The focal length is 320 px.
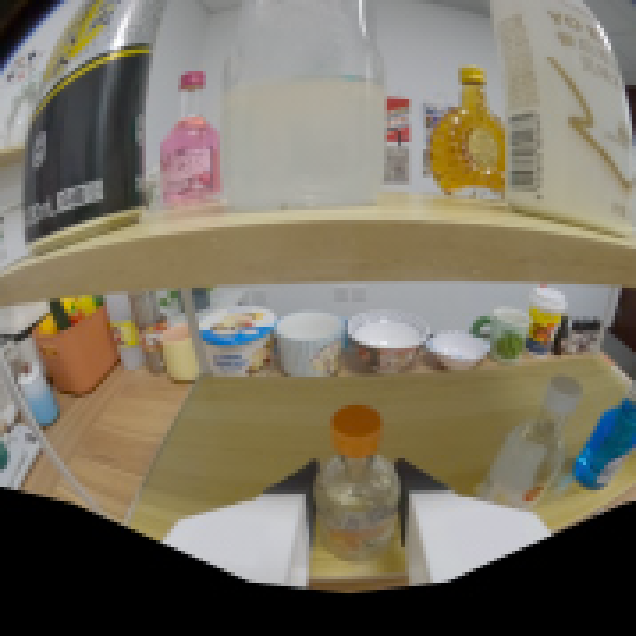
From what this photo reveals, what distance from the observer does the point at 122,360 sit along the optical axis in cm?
59.6

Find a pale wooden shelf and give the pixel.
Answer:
(360, 243)

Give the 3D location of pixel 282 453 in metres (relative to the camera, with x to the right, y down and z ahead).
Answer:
(-0.027, 0.098, 0.210)

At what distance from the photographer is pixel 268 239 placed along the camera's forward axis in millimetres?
50

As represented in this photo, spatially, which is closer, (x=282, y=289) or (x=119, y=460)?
(x=119, y=460)

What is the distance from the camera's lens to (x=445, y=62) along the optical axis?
1302 mm

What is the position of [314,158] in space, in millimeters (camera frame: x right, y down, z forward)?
(-1, -36, 64)

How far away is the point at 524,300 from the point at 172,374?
2262 millimetres

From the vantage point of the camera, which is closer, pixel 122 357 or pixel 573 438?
pixel 573 438

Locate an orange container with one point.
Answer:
[79, 349]

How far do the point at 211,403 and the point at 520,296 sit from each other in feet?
7.473

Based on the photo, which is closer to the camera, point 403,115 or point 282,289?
point 403,115

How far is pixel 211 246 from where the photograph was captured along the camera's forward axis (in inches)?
2.02

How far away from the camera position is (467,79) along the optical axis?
0.439 feet

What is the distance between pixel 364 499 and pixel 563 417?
96 millimetres

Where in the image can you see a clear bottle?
(538, 442)

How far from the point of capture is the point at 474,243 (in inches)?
1.90

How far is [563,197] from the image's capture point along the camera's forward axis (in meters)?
0.062

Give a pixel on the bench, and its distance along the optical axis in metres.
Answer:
(271, 421), 0.243 metres

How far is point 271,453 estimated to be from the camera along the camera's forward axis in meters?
0.211

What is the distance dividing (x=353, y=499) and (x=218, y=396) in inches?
7.75
